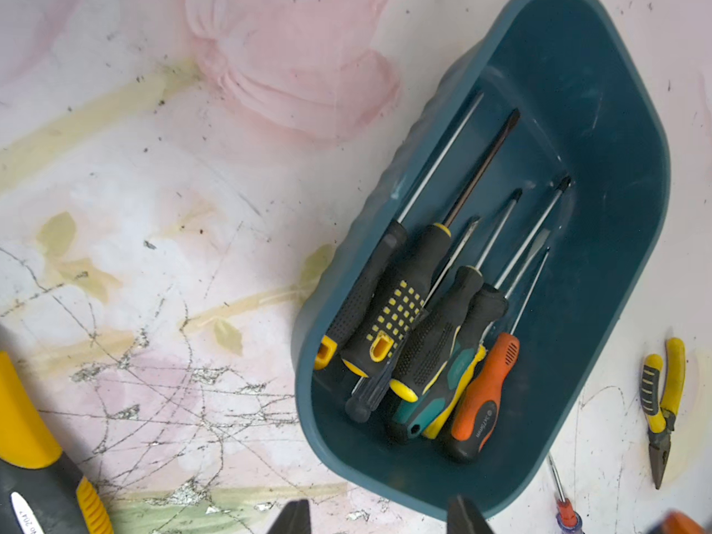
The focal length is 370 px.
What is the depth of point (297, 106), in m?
0.192
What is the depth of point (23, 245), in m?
0.155
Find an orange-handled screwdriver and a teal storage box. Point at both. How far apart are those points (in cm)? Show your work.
Orange-handled screwdriver: at (480, 403), depth ≈ 23.6 cm
Teal storage box: at (550, 65), depth ≈ 21.6 cm
Offset across the image ≈ 19.1 cm
Depth offset = 23.6 - 21.6 = 2.0 cm
Total distance = √(offset across the image² + depth offset²) = √(19.1² + 2.0²) = 19.2 cm
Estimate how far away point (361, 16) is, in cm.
19.8
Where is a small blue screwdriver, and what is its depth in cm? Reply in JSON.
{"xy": [569, 520], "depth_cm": 33.6}
